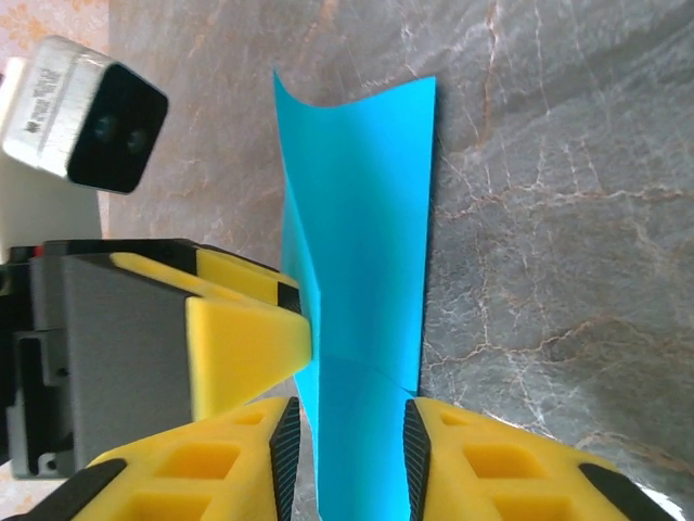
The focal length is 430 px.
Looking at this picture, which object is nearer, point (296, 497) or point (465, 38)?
point (465, 38)

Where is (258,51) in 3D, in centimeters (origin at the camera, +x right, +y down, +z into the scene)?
(-4.9, -10.9, 22.4)

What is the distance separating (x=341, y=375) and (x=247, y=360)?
0.165 ft

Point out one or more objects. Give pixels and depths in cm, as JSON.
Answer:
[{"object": "paper", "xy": [363, 217], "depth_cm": 15.3}]

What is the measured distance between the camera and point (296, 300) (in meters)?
0.177

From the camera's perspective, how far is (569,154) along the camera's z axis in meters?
0.099

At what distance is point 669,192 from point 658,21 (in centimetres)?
3.5

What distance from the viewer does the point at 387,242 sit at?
0.143 m

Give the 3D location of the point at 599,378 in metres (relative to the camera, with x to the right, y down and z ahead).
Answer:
(0.056, 0.027, 0.095)

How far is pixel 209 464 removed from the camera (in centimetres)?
7.2

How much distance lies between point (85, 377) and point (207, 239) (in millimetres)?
185

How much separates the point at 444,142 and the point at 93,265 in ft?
0.339

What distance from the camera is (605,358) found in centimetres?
9.4

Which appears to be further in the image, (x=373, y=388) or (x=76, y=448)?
(x=373, y=388)

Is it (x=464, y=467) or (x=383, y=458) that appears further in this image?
(x=383, y=458)

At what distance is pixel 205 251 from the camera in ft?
0.600

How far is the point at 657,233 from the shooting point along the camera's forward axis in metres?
0.086

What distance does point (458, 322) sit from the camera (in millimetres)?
125
